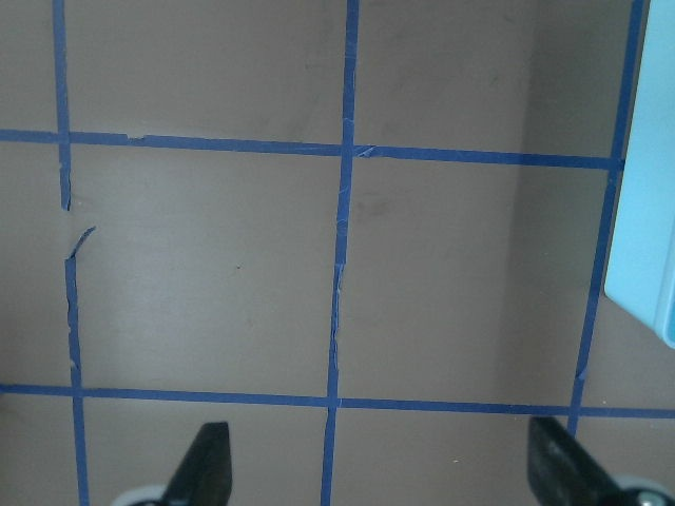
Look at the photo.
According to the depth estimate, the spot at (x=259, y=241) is 17.5 inches from the camera.
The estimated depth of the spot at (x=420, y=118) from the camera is 16.7 inches.
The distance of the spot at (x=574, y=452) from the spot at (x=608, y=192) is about 14.9 inches.
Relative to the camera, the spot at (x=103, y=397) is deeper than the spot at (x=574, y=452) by 13.9 inches.
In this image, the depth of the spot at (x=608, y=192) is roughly 17.2 inches.
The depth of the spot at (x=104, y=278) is 17.7 inches.
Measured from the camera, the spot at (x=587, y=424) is 19.1 inches away.
